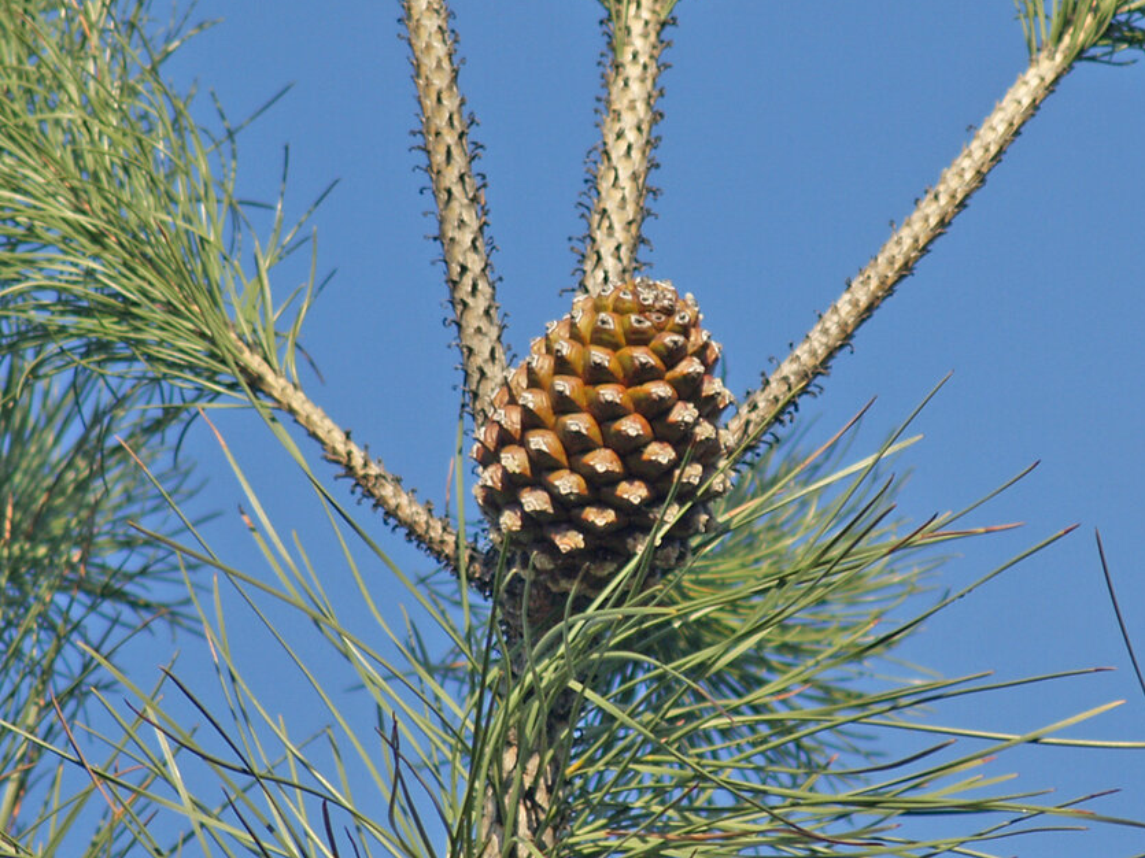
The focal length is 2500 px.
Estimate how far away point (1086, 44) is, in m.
1.022
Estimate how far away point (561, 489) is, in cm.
80.1
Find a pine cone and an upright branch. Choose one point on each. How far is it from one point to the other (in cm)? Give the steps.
Pine cone: at (606, 439), depth ≈ 80.9 cm
Upright branch: at (446, 137), depth ≈ 92.9 cm
Gap in the image plane ≈ 12.5 cm
Depth gap = 92.9 - 80.9 = 12.0 cm
Straight-line distance = sqrt(gap in the image plane^2 + depth gap^2) = sqrt(12.5^2 + 12.0^2) = 17.3 cm
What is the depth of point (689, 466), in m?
0.810
